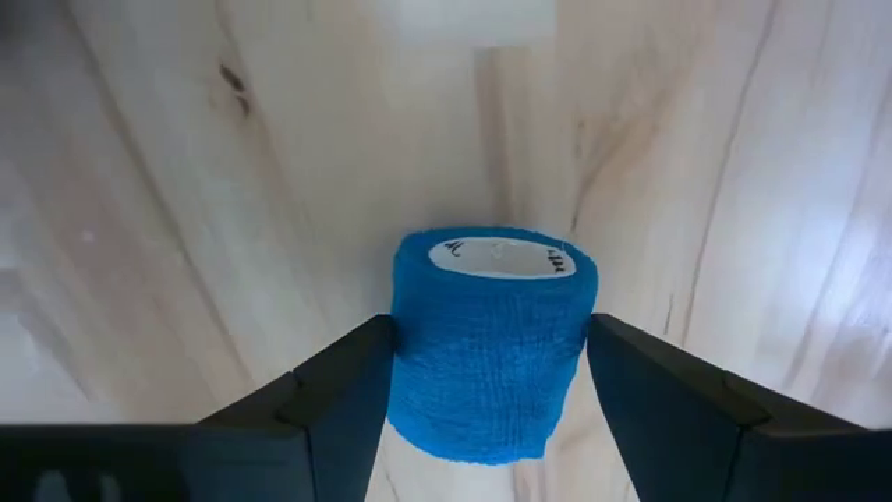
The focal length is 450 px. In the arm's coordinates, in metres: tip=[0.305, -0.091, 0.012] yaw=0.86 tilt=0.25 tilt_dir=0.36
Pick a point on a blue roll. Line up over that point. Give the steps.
Blue roll: at (491, 342)
Where the gripper would land: (491, 330)
Offset right in the picture ≈ -0.004 m
Offset up in the picture ≈ 0.006 m (measured parallel to the ground, though from here the point appears below the landing spot)
Picture right, in the arm's axes = (cos(yaw), sin(yaw)) = (cos(0.86), sin(0.86)) = (0.652, 0.758)
Picture up, in the arm's axes = (-sin(yaw), cos(yaw)) = (-0.758, 0.652)
Move = offset right · picture right + offset up · picture up = -0.004 · (0.652, 0.758) + 0.006 · (-0.758, 0.652) = (-0.007, 0.001) m
New position = tip + move = (0.305, -0.091) + (-0.007, 0.001) = (0.298, -0.090) m
Length of the move = √((-0.007)² + 0.001²) = 0.007 m
Lined up before moving (within 0.02 m)? 0.007 < 0.02, so yes
